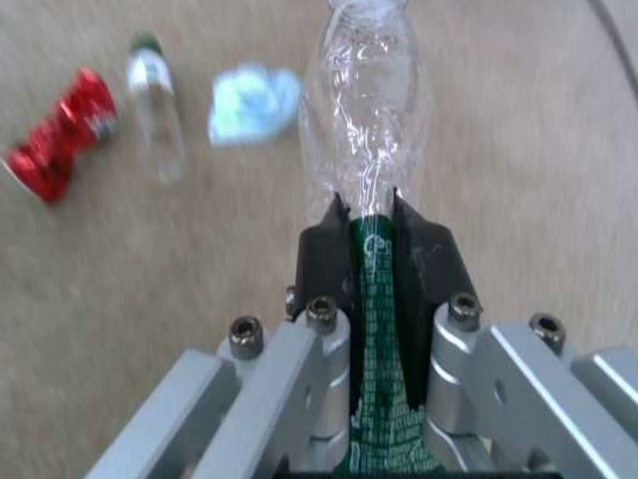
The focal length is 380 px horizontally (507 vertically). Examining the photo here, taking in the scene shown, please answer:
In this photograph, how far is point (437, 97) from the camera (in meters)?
0.541

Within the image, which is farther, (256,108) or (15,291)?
(256,108)

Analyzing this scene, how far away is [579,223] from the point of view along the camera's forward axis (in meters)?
0.462

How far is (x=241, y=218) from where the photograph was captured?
1.435 feet

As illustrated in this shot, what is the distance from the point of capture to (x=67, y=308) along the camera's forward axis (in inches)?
15.07

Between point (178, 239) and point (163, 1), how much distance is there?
13.42 inches

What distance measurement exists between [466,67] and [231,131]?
36.5 cm

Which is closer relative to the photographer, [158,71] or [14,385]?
[14,385]

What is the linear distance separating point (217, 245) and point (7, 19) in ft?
1.424

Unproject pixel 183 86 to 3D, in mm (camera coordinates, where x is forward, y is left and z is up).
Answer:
(519, 185, 157)

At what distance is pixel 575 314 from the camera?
1.341ft

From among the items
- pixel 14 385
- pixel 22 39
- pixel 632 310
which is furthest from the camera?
pixel 22 39

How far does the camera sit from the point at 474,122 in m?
0.524

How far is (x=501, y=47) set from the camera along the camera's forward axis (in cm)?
60.0

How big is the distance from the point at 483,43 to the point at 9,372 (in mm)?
685

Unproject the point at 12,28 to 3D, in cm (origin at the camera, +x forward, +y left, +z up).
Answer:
(54.6, 43.4, 22.4)

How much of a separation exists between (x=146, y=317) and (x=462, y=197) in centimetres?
37.2

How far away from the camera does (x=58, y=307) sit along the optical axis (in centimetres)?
38.2

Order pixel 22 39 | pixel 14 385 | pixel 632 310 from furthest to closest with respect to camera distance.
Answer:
pixel 22 39, pixel 632 310, pixel 14 385

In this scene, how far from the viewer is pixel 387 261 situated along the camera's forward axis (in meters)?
0.114

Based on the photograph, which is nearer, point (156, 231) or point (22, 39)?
point (156, 231)

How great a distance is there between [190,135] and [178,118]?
0.093 feet

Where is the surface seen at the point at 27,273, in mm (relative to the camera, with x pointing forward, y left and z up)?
(395, 294, -26)
